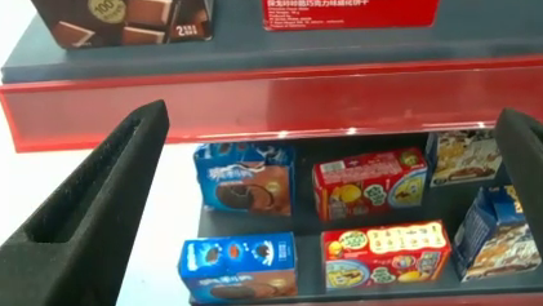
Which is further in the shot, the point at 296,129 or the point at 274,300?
the point at 274,300

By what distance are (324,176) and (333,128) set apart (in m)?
0.30

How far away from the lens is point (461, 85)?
21.8 centimetres

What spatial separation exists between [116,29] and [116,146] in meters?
0.14

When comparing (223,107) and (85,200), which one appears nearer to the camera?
(85,200)

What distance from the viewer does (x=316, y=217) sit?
1.917 ft

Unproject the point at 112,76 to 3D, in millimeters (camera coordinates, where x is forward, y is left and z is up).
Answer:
(227, 83, 40)

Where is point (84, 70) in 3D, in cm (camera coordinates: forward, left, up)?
(22.6, 9.8, 4.3)

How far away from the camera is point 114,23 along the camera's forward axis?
0.22 metres

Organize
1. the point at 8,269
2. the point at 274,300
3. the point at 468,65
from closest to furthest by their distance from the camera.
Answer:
1. the point at 8,269
2. the point at 468,65
3. the point at 274,300

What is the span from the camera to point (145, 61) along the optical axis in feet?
0.73

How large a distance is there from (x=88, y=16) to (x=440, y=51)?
0.18 meters

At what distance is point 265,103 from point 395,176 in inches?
13.56

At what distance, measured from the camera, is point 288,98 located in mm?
224

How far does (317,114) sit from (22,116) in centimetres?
15.9

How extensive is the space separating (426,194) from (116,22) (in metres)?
0.49

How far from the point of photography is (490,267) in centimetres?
48.5

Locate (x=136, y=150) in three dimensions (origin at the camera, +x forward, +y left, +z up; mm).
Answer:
(105, 33, 1)

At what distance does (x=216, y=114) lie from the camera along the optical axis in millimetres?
231

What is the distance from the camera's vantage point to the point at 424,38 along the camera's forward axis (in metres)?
0.22

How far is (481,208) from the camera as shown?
43.2 centimetres

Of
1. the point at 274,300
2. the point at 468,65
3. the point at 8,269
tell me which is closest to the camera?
the point at 8,269

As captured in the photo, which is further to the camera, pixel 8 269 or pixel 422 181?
pixel 422 181
